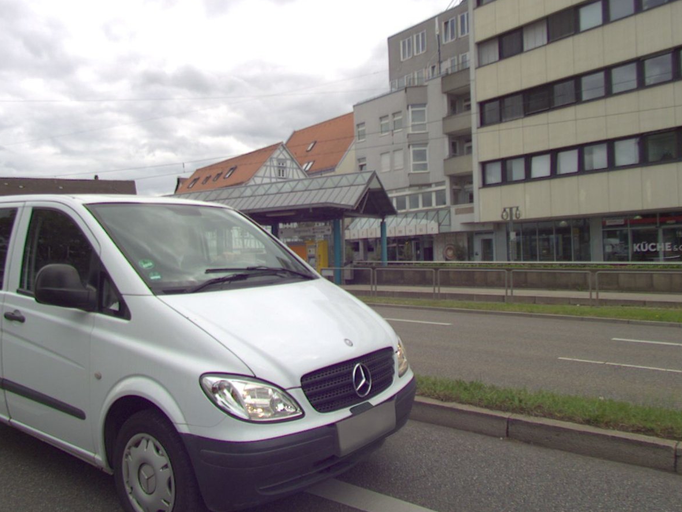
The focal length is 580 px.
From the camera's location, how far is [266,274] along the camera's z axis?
4.59 meters

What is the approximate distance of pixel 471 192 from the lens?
1636 inches

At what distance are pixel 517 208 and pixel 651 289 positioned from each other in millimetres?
16081

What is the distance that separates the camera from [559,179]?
3432 cm

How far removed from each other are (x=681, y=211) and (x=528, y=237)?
1059cm

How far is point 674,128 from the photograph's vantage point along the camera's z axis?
97.2ft

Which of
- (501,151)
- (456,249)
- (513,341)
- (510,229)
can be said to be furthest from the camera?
(456,249)

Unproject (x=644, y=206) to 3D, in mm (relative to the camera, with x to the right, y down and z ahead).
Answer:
(15143, -2455, 30570)

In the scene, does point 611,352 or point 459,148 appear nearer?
point 611,352

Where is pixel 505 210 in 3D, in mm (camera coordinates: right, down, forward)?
(10015, -2749, 36639)

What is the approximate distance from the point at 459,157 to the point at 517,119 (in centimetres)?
641

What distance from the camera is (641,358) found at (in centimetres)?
866

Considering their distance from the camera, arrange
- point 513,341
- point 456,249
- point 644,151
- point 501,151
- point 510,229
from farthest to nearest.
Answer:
point 456,249
point 510,229
point 501,151
point 644,151
point 513,341

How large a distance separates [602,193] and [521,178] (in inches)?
211

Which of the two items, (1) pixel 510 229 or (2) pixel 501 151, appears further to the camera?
(1) pixel 510 229

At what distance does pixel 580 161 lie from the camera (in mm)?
33372

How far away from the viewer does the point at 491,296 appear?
2010 centimetres

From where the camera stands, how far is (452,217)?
135 feet

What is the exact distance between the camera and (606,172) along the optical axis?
32.2 m

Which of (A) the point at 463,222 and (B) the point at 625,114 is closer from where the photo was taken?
(B) the point at 625,114

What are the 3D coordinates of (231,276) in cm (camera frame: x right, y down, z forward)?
(-76, 14, 393)

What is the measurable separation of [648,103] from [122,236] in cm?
3146

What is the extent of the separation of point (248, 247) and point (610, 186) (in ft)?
102
